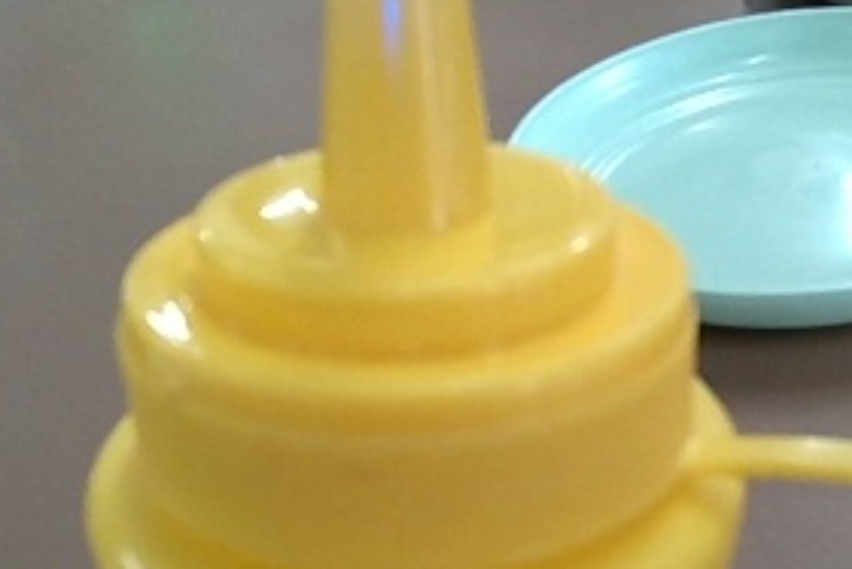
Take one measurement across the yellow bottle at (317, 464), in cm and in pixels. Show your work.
Actual span ≈ 3.8 cm
Opposite edges: (93, 536), (694, 346)
Apparent span = √((694 - 93)² + (536 - 346)²) = 630 px
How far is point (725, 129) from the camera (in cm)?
44.3
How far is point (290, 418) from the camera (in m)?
0.062
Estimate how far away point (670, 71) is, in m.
0.466
